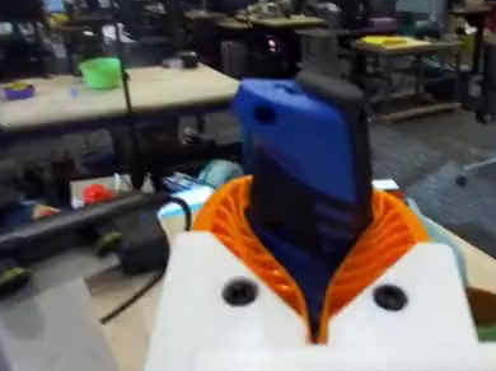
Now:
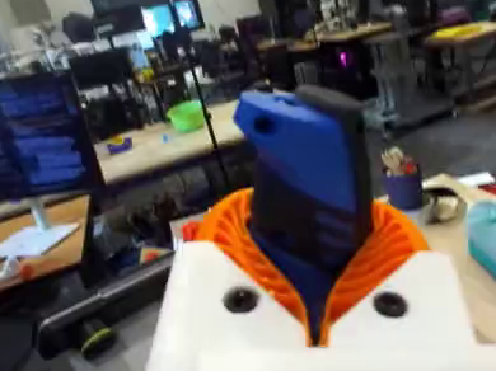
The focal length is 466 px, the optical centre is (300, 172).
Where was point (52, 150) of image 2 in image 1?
out of view
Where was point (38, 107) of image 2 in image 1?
out of view
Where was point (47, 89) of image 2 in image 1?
out of view
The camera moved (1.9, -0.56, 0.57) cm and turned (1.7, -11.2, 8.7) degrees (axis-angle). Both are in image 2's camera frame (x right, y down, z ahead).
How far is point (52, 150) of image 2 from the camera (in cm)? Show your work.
In image 1: out of view, so can't triangulate
Estimated depth: about 116.0 cm
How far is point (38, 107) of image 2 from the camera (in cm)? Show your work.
In image 1: out of view, so can't triangulate
Estimated depth: about 112.8 cm
